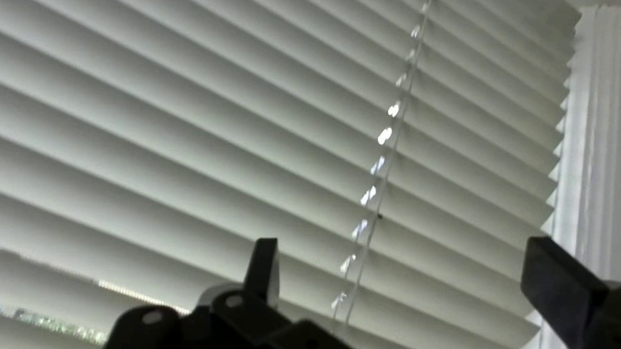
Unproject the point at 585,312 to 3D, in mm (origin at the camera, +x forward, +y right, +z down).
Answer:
(122, 75, 38)

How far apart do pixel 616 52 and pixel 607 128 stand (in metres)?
0.072

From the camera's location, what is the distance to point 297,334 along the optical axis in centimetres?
9.3

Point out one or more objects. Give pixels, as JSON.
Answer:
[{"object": "thin cord", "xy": [392, 152]}]

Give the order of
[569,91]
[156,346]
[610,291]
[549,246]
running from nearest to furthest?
[156,346], [610,291], [549,246], [569,91]

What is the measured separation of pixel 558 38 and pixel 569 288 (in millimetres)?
321

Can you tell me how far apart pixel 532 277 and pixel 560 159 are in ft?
0.708

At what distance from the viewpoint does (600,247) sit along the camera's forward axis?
294 millimetres

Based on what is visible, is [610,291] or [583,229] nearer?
[610,291]

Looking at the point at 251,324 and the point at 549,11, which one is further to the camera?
the point at 549,11

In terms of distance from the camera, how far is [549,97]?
0.355 metres

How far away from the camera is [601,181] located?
1.021ft

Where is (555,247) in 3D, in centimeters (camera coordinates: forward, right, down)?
(14.1, 7.7, 2.3)

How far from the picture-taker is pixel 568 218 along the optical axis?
30.7cm

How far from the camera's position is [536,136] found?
1.118 ft

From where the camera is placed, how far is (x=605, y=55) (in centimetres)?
35.4

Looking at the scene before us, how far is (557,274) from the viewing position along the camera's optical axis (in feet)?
0.443
